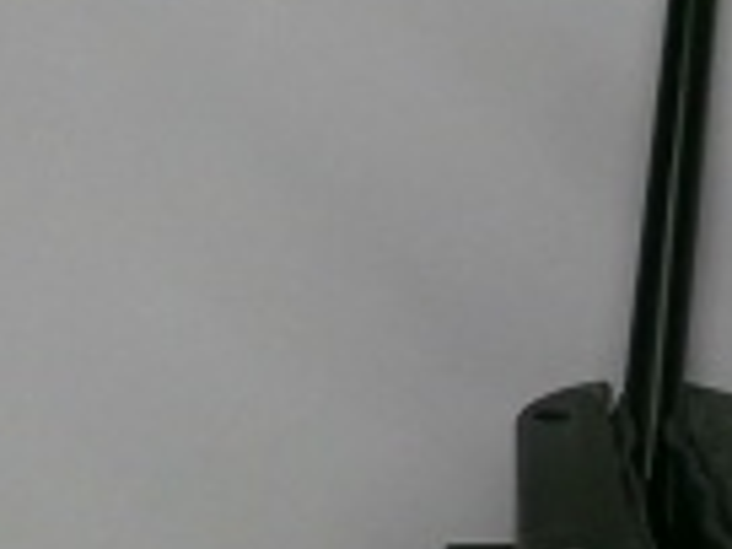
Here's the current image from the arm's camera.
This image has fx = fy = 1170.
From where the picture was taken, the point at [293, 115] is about 13.9 centimeters away.
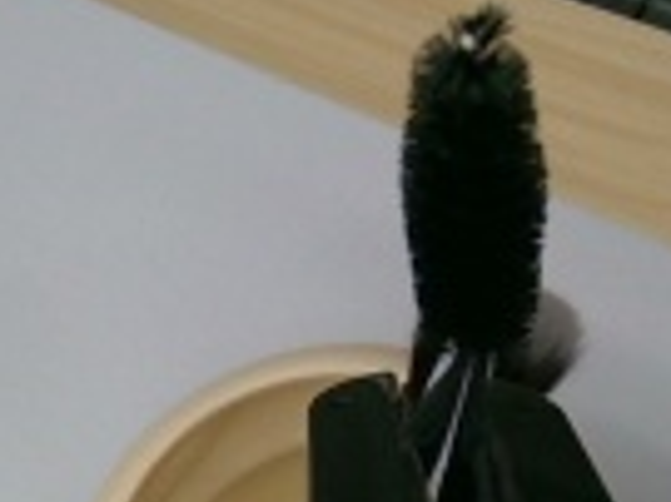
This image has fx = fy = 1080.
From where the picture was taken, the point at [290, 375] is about 20.3 centimeters away.
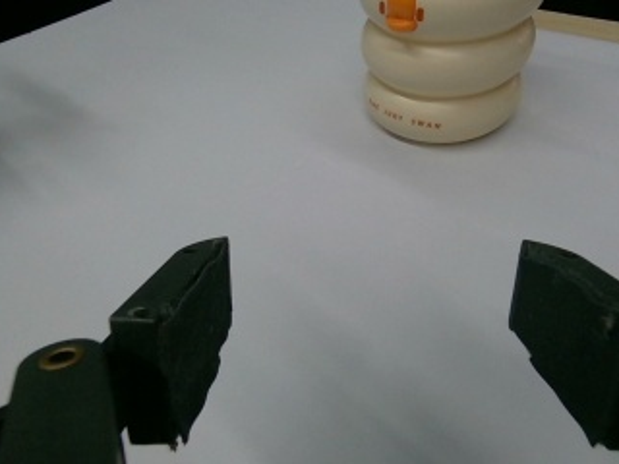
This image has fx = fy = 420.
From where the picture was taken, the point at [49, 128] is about 35.1 centimeters away.
